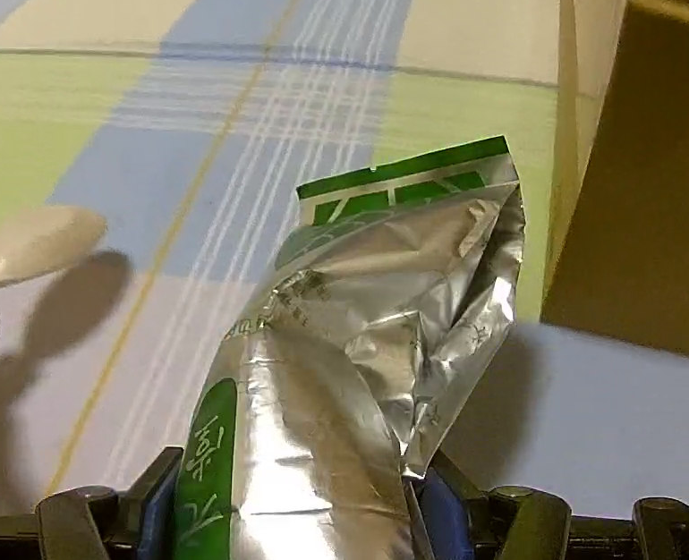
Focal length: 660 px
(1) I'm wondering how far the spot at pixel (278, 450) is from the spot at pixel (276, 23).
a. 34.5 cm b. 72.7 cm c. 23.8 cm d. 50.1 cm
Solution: a
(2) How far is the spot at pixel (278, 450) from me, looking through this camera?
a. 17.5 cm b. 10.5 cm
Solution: b
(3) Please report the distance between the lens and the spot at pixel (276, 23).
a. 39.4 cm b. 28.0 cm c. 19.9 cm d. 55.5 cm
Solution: a
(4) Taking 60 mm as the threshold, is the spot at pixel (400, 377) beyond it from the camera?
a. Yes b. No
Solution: a
